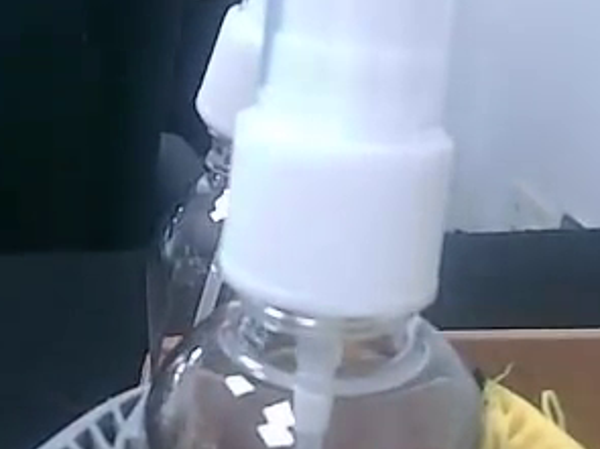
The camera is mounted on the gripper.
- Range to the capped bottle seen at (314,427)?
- around 98 mm
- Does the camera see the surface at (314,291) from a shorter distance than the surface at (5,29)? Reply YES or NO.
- YES
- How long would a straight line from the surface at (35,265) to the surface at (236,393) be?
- around 289 mm
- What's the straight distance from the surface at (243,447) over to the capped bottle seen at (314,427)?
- around 8 mm
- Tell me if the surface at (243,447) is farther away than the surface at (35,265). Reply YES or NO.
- NO
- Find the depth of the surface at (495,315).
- around 361 mm
